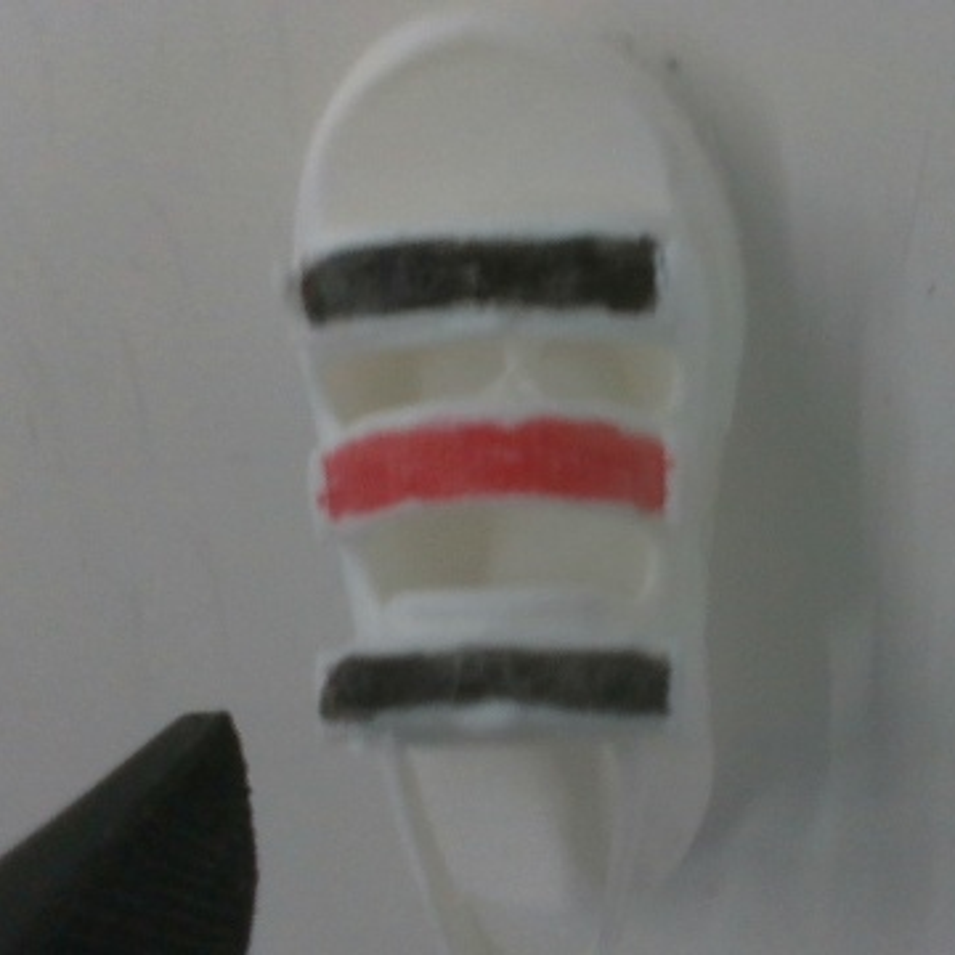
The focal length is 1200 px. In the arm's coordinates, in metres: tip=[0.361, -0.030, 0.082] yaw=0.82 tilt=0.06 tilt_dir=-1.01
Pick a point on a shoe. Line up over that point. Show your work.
Shoe: pixel (500, 505)
Going straight down, the gripper lands at: (627, 684)
Gap right in the image ~ -0.014 m
Gap up in the image ~ 0.020 m
Image right, in the arm's axes = (cos(yaw), sin(yaw)) = (cos(0.82), sin(0.82)) = (0.682, 0.731)
Image up, in the arm's axes = (-sin(yaw), cos(yaw)) = (-0.731, 0.682)
Move = gap right * image right + gap up * image up = -0.014 * (0.682, 0.731) + 0.020 * (-0.731, 0.682) = (-0.024, 0.003) m
Goal = tip + move = (0.361, -0.030) + (-0.024, 0.003) = (0.337, -0.027) m
Length of the move = sqrt((-0.024)**2 + 0.003**2) = 0.024 m
Already lined up (within 0.02 m)? 0.024 >= 0.02, so no
